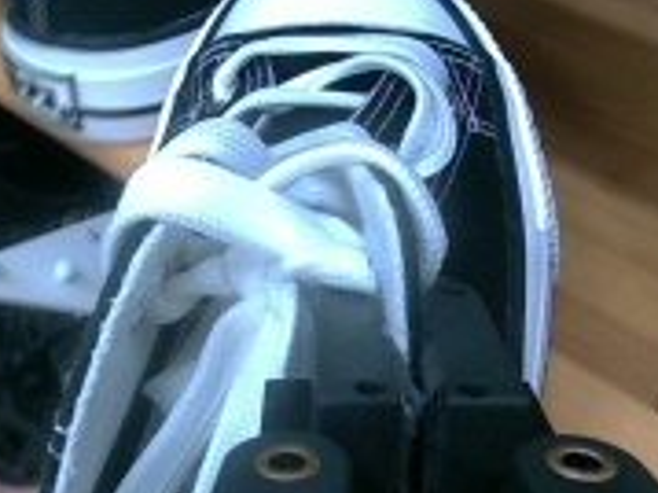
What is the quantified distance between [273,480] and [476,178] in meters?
0.097

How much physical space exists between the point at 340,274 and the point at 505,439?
0.042m

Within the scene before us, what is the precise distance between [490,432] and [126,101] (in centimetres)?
17.3

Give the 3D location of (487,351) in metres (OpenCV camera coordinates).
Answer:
(0.017, 0.012, 0.088)

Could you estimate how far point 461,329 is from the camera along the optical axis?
9.3cm

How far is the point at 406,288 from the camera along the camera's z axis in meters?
0.108

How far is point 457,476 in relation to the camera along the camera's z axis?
7.8 centimetres

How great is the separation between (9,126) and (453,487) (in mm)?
345

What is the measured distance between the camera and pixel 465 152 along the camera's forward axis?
15.6 cm

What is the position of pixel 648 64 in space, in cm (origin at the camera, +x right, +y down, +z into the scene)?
(10.9, -6.2, 27.9)

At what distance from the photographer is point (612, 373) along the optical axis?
192mm

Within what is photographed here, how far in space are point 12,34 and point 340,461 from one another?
0.187 meters

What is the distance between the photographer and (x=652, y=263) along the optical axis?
0.217m

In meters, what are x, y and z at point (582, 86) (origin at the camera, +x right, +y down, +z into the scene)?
(0.084, -0.052, 0.270)

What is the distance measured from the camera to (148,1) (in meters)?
0.214

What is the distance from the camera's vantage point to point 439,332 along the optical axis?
0.093 m

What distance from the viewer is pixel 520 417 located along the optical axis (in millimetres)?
78
